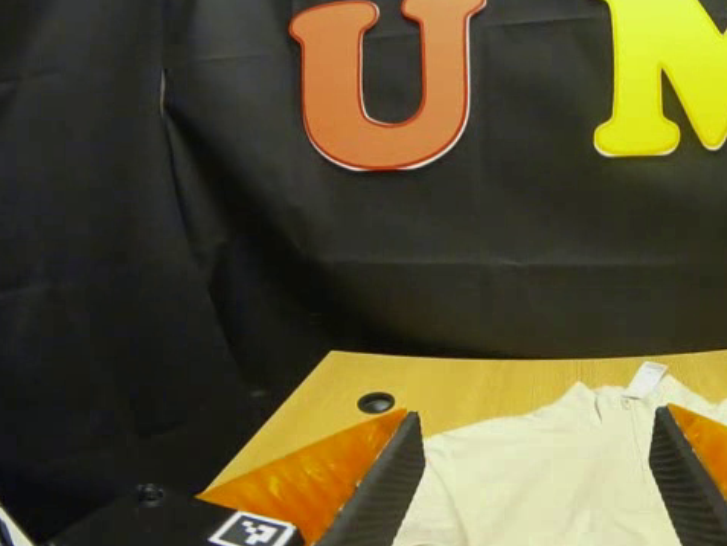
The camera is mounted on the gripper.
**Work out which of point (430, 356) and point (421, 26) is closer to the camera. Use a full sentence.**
In the comparison between point (430, 356) and point (421, 26), the closer to the camera is point (421, 26).

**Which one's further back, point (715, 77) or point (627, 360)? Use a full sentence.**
Looking at point (715, 77) and point (627, 360), the one further back is point (627, 360).

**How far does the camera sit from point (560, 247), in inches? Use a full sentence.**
The depth of point (560, 247) is 24.2 inches.

